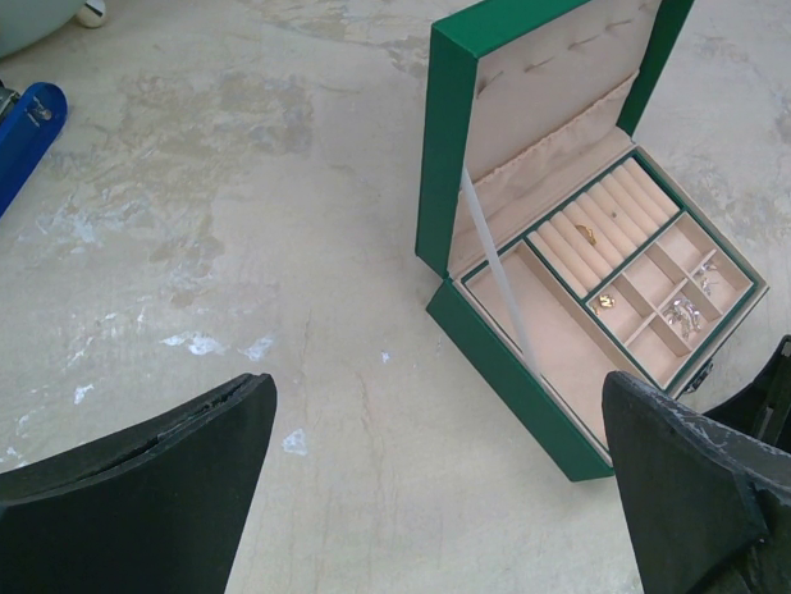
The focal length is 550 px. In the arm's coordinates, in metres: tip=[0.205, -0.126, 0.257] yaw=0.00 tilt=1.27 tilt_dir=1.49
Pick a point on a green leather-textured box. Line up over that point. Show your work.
Green leather-textured box: at (617, 287)
Spot straight below the gripper: (350, 478)
Offset right in the image: about 0.189 m
Offset up in the image: about 0.144 m
Image right, in the arm's axes = (cos(yaw), sin(yaw)) = (cos(0.00), sin(0.00)) = (1.000, 0.000)
Image up, in the arm's axes = (-sin(yaw), cos(yaw)) = (0.000, 1.000)
Move = offset right * image right + offset up * image up = 0.189 * (1.000, 0.000) + 0.144 * (0.000, 1.000) = (0.189, 0.144) m
New position = tip + move = (0.205, -0.126) + (0.189, 0.144) = (0.394, 0.018) m
Length of the move = sqrt(0.189^2 + 0.144^2) = 0.238 m
Lined up already (within 0.02 m)? 0.238 >= 0.02, so no
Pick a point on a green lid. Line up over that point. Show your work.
Green lid: at (495, 23)
Spot straight below the gripper: (350, 478)
Offset right in the image: about 0.028 m
Offset up in the image: about 0.175 m
Image right, in the arm's axes = (cos(yaw), sin(yaw)) = (cos(0.00), sin(0.00)) = (1.000, 0.000)
Image up, in the arm's axes = (-sin(yaw), cos(yaw)) = (0.000, 1.000)
Move = offset right * image right + offset up * image up = 0.028 * (1.000, 0.000) + 0.175 * (0.000, 1.000) = (0.028, 0.175) m
New position = tip + move = (0.205, -0.126) + (0.028, 0.175) = (0.233, 0.049) m
Length of the move = sqrt(0.028^2 + 0.175^2) = 0.177 m
Lined up already (within 0.02 m)? 0.177 >= 0.02, so no
